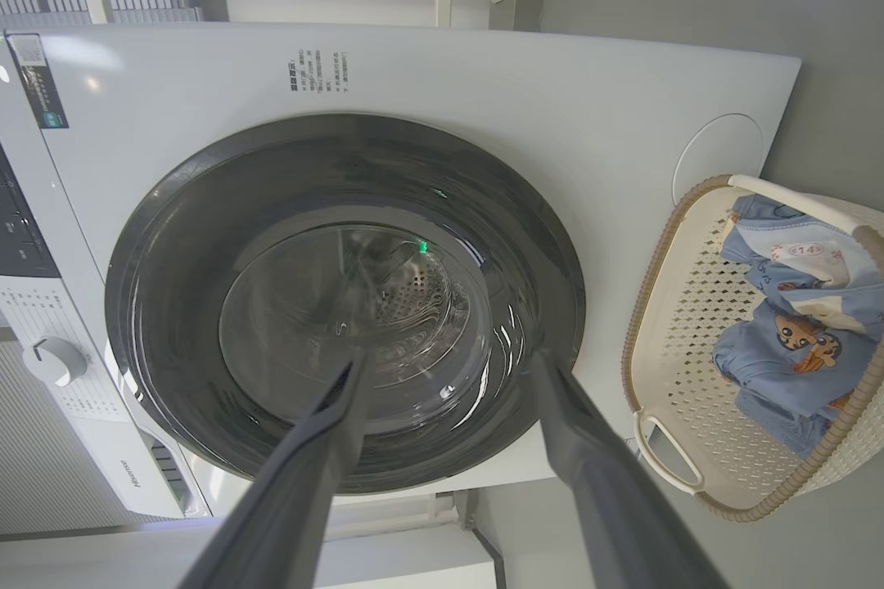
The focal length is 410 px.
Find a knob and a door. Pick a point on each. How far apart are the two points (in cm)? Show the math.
Knob: at (56, 359), depth ~ 38.5 cm
Door: at (164, 246), depth ~ 31.5 cm
Offset in the image plane ~ 19.1 cm
Depth offset = 38.5 - 31.5 = 7.0 cm
Total distance = sqrt(offset in the image plane**2 + depth offset**2) = sqrt(19.1**2 + 7.0**2) = 20.3 cm
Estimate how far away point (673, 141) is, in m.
0.381
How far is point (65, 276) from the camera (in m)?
0.357
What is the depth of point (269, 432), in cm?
47.2
